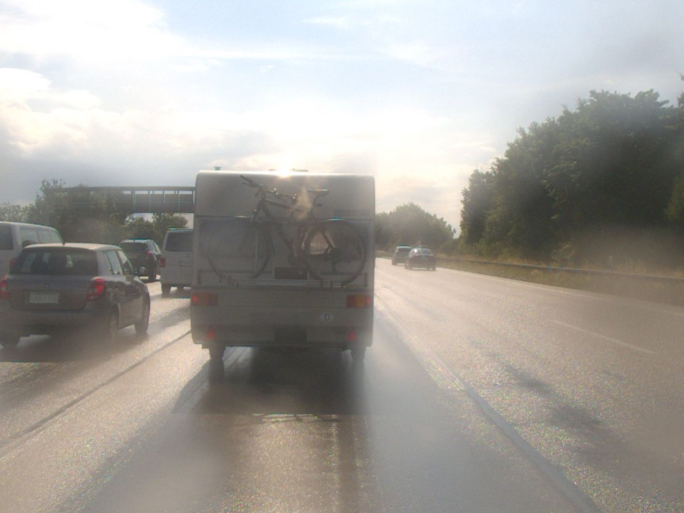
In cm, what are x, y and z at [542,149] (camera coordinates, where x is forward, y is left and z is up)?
(4946, -1137, 580)

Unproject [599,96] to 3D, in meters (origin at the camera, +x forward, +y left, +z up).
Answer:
(42.43, -12.55, 7.43)

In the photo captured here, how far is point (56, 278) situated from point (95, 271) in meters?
0.52

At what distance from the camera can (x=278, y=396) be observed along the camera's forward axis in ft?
32.6

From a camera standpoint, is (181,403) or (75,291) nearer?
(181,403)

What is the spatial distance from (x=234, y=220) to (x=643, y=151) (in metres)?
34.6

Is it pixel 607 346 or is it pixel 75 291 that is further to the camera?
pixel 607 346

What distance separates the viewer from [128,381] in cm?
961

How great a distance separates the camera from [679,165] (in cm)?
3892

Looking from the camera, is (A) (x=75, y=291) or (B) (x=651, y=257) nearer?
(A) (x=75, y=291)

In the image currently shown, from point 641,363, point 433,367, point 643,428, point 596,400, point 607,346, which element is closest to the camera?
point 643,428

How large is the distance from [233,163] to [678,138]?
3497 cm

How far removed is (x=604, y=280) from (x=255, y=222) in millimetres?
25689

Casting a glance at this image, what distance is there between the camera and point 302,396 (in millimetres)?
9637

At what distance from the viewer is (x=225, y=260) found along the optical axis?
9985 millimetres

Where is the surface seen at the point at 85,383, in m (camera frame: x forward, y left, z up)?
(9.77, 2.84, -1.34)

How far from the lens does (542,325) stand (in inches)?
695

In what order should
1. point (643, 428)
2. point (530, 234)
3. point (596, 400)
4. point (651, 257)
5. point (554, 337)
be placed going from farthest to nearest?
point (530, 234)
point (651, 257)
point (554, 337)
point (596, 400)
point (643, 428)

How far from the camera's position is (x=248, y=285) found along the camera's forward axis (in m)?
9.66

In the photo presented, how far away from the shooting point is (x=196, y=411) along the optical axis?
8.15 meters

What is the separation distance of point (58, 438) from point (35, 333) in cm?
558

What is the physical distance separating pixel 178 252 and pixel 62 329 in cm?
1489

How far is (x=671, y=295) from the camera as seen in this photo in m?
26.6
